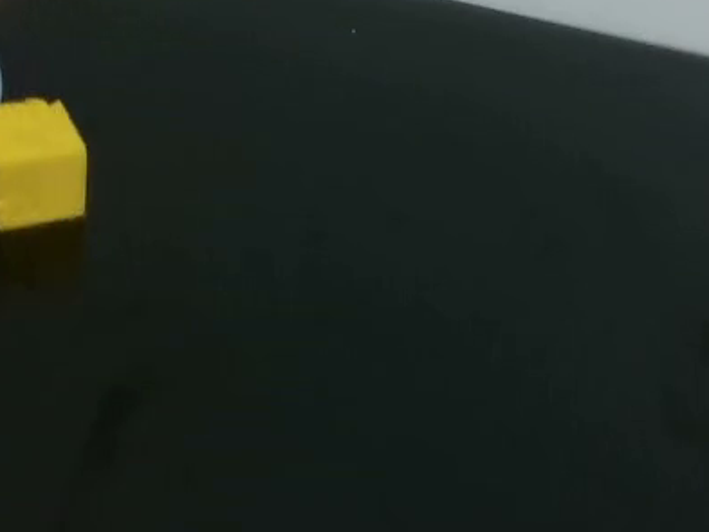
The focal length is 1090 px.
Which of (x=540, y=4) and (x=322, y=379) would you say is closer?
(x=322, y=379)

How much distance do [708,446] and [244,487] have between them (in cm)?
16.4

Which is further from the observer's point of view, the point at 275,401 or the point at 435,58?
the point at 435,58

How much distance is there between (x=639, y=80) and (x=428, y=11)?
111mm

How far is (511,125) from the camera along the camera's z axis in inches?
19.19

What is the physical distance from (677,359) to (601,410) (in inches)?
1.81

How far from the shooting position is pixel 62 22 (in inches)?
18.33

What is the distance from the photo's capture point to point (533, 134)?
1.593 feet

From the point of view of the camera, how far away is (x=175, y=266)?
38.2 cm

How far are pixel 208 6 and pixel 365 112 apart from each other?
0.093 meters

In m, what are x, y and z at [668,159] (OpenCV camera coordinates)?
(0.144, -0.049, 0.496)

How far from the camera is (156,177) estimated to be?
0.411 m

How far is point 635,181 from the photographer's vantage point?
18.86 inches

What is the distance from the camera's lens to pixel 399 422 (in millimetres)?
356

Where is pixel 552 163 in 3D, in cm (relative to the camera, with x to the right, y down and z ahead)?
(8.7, -4.5, 47.4)

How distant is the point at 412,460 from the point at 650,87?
275 mm

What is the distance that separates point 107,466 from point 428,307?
0.130m

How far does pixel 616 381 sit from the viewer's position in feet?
1.281

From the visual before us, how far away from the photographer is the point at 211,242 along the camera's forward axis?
1.293 feet

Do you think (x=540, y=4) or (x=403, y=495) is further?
(x=540, y=4)

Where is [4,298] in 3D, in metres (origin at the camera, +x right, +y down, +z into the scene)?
(-0.112, 0.010, 0.356)
